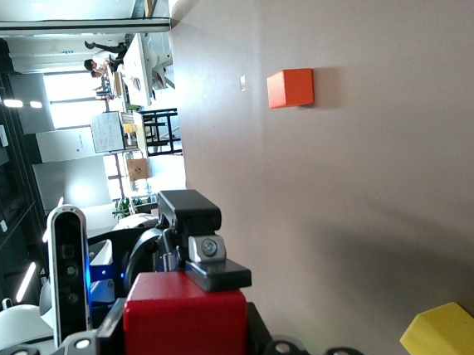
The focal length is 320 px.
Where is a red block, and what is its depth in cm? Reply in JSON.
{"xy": [185, 331], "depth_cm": 13.6}
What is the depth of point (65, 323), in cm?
22.0
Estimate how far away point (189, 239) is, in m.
0.174
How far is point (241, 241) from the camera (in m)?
0.852
